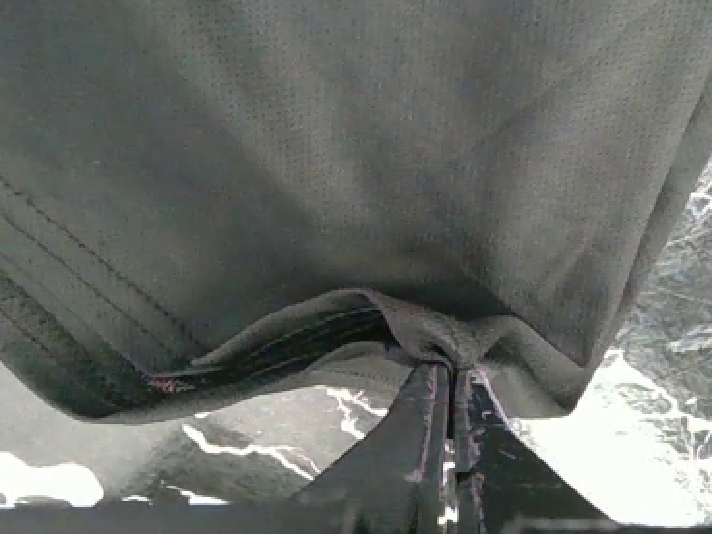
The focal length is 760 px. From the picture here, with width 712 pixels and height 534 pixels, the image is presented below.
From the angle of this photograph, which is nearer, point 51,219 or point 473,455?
point 473,455

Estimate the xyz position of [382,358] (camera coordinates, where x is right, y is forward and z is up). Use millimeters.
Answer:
(7, 194, -24)

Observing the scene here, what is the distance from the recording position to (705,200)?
20.1 cm

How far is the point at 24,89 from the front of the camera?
171 mm

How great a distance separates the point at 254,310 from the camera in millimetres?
201

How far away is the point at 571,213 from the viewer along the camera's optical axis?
0.612 ft

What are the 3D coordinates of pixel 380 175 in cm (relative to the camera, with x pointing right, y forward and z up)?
(0.6, 18.7, 2.2)

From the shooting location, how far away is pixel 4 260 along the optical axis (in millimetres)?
189

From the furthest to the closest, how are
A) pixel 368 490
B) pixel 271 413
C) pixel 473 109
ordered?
pixel 271 413 → pixel 473 109 → pixel 368 490

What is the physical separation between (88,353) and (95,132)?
2.24 inches

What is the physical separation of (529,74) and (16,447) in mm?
165

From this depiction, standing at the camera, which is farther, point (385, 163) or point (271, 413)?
point (271, 413)

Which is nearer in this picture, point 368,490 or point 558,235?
point 368,490

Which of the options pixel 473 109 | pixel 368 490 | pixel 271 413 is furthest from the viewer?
pixel 271 413

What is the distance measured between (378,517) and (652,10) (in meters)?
0.135

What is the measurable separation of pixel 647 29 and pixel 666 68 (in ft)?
0.035

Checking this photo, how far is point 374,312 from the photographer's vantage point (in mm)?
190

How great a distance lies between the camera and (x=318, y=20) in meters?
0.170

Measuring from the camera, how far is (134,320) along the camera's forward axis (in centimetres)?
19.8

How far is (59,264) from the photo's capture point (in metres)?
0.189

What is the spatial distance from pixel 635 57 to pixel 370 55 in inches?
2.39

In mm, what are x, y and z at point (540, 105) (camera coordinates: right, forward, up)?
(44, 175, 38)

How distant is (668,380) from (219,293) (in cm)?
14.1
